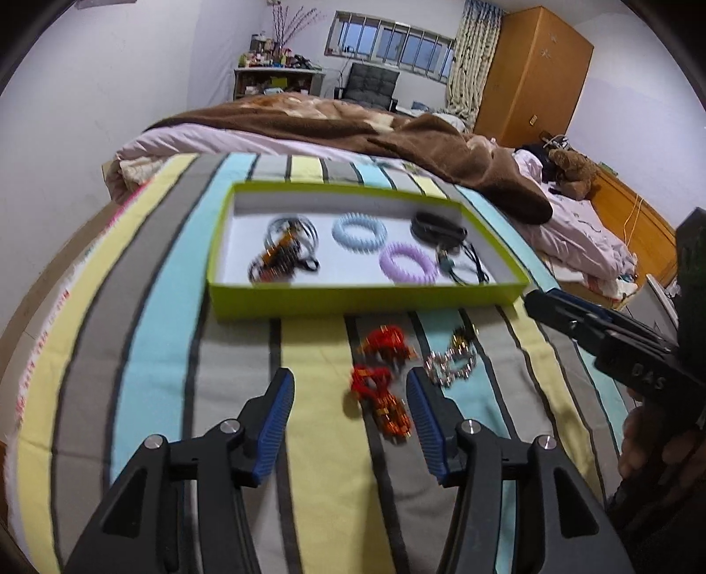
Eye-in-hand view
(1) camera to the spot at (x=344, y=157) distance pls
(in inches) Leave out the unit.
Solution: 20.8
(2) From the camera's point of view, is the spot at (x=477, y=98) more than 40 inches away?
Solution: Yes
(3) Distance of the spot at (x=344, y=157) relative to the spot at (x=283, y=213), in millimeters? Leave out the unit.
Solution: 355
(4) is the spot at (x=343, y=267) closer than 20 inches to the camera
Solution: Yes
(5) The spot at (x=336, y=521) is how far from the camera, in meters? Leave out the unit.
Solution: 0.101
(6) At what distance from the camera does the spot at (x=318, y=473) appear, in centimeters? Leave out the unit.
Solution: 11.8
